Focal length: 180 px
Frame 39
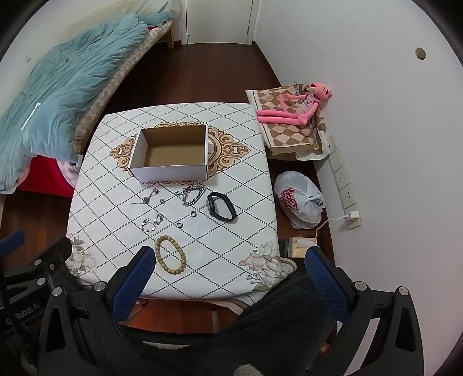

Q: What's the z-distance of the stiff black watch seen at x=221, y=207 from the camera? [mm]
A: About 406 millimeters
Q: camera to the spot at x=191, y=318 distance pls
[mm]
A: About 650 millimeters
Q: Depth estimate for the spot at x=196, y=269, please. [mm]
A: About 349 millimeters
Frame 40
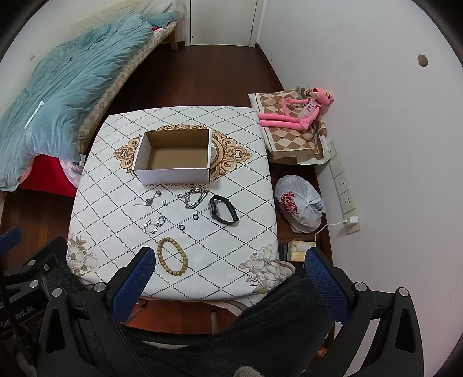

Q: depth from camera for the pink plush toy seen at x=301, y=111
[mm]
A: About 804 millimeters
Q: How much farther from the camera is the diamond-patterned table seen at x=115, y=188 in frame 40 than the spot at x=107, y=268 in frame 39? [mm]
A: 87 millimeters
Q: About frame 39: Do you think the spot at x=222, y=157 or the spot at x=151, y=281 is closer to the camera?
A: The spot at x=151, y=281
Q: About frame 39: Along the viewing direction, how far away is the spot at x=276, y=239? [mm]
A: About 387 millimeters
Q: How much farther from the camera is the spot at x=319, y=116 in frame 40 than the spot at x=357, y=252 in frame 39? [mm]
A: 207 millimeters
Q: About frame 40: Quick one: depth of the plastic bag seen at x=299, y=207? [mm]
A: About 724 millimeters
